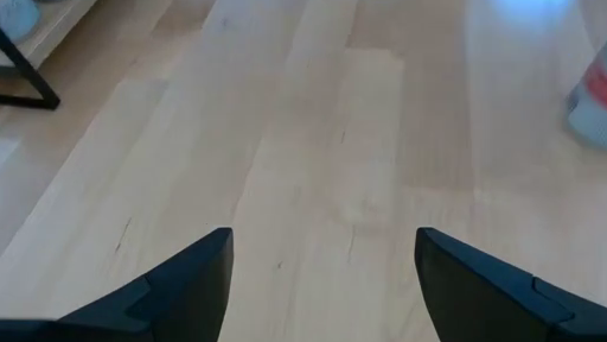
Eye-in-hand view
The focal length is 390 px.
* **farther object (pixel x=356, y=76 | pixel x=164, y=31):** pixel x=164, y=31
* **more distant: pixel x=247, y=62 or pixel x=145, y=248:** pixel x=247, y=62
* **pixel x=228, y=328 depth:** 20 centimeters
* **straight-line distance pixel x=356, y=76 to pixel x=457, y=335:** 24 centimeters
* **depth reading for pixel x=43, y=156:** 28 centimeters
